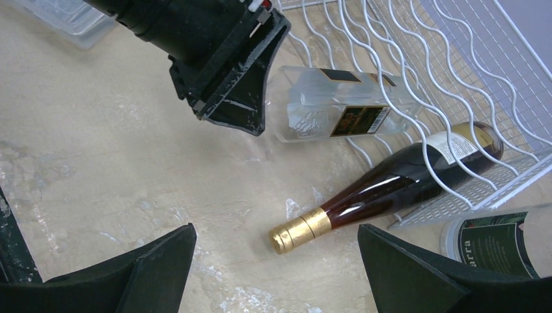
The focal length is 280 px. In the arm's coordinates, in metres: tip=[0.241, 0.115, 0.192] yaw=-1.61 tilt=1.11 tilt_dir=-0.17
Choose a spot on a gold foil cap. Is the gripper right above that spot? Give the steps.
Gold foil cap: pixel (309, 226)
Spot straight below the gripper: (232, 249)
Offset right in the picture ≈ 0.074 m
Offset up in the picture ≈ 0.021 m
Picture right, in the arm's axes = (cos(yaw), sin(yaw)) = (cos(-1.61), sin(-1.61)) = (-0.039, -0.999)
Picture up, in the arm's axes = (-sin(yaw), cos(yaw)) = (0.999, -0.039)
Move = offset right × picture right + offset up × picture up = 0.074 × (-0.039, -0.999) + 0.021 × (0.999, -0.039) = (0.018, -0.075) m
Target = tip + move = (0.241, 0.115) + (0.018, -0.075) = (0.259, 0.040) m
Length of the move = √(0.018² + (-0.075)²) = 0.077 m
Lined up (within 0.02 m)? 0.077 ≥ 0.02, so no
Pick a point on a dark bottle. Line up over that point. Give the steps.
Dark bottle: pixel (399, 185)
Spot straight below the gripper: (232, 249)
Offset right in the picture ≈ 0.178 m
Offset up in the picture ≈ 0.067 m
Picture right, in the arm's axes = (cos(yaw), sin(yaw)) = (cos(-1.61), sin(-1.61)) = (-0.039, -0.999)
Picture up, in the arm's axes = (-sin(yaw), cos(yaw)) = (0.999, -0.039)
Move = offset right × picture right + offset up × picture up = 0.178 × (-0.039, -0.999) + 0.067 × (0.999, -0.039) = (0.060, -0.180) m
Target = tip + move = (0.241, 0.115) + (0.060, -0.180) = (0.301, -0.065) m
Length of the move = √(0.060² + (-0.180)²) = 0.190 m
Lined up already (within 0.02 m)? 0.190 ≥ 0.02, so no
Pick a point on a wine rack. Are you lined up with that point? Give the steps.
Wine rack: pixel (457, 47)
Spot straight below the gripper: (232, 249)
Offset right in the picture ≈ 0.291 m
Offset up in the picture ≈ 0.271 m
Picture right, in the arm's axes = (cos(yaw), sin(yaw)) = (cos(-1.61), sin(-1.61)) = (-0.039, -0.999)
Picture up, in the arm's axes = (-sin(yaw), cos(yaw)) = (0.999, -0.039)
Move = offset right × picture right + offset up × picture up = 0.291 × (-0.039, -0.999) + 0.271 × (0.999, -0.039) = (0.259, -0.301) m
Target = tip + move = (0.241, 0.115) + (0.259, -0.301) = (0.500, -0.186) m
Length of the move = √(0.259² + (-0.301)²) = 0.397 m
Lined up (within 0.02 m)? 0.397 ≥ 0.02, so no
